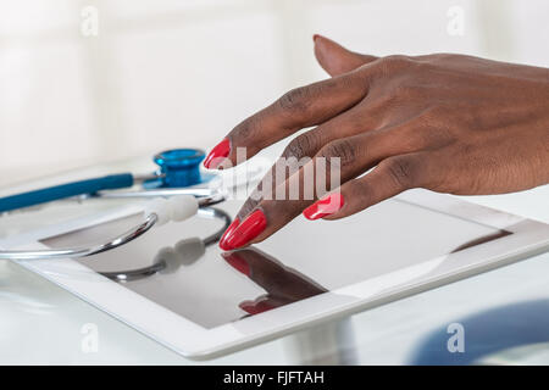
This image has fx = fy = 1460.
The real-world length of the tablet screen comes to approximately 23.3 cm.
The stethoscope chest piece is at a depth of 91.0 cm.
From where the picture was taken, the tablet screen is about 74.6 cm away.
